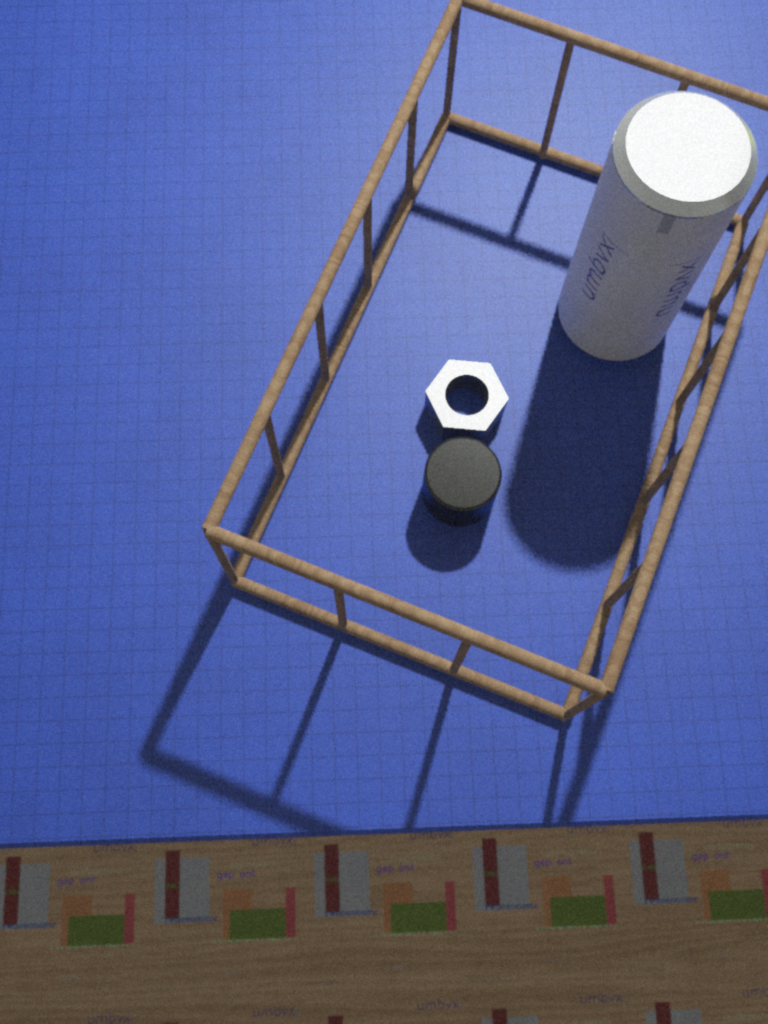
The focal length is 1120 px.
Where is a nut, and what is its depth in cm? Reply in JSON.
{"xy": [475, 382], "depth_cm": 51.3}
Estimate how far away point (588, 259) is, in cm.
46.5
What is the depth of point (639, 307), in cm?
47.1
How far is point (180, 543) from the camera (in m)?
0.50
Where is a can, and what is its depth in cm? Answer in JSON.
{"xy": [654, 221], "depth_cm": 41.0}
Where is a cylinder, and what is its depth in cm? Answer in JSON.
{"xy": [461, 481], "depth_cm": 48.1}
